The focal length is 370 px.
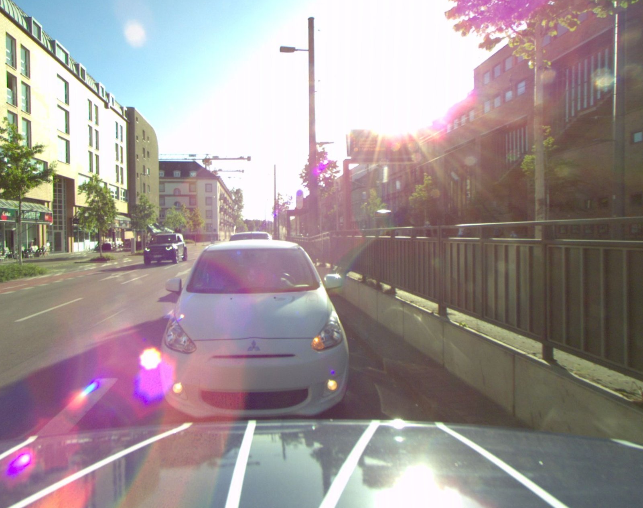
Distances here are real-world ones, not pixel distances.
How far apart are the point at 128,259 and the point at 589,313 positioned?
30526mm

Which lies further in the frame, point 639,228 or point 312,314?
point 639,228

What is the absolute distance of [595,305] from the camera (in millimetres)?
2477

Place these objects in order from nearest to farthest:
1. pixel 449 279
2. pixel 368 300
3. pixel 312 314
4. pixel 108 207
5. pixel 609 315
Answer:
pixel 609 315 < pixel 312 314 < pixel 449 279 < pixel 368 300 < pixel 108 207

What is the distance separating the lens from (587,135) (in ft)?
126

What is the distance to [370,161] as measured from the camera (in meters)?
8.93

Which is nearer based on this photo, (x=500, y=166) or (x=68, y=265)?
(x=68, y=265)

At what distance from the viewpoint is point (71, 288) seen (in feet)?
38.2

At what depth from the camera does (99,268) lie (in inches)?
788

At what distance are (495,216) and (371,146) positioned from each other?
3738 centimetres

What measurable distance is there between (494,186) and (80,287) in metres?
46.6

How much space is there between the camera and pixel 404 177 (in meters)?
69.6

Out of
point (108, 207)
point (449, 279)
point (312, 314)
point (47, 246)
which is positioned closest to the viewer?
point (312, 314)

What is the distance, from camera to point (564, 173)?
18.9 m

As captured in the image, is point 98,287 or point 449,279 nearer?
point 449,279

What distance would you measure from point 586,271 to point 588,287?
94mm

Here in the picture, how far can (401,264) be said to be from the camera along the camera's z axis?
533 centimetres

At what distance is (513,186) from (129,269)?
4467cm

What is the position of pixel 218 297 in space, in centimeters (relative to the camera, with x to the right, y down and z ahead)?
(-135, 56, 454)

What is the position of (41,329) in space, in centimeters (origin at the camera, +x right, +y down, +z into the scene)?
(-544, 148, 624)

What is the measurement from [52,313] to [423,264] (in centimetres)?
803

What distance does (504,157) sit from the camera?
1805 inches

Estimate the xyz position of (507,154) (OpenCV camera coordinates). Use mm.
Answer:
(20002, -11218, 45264)
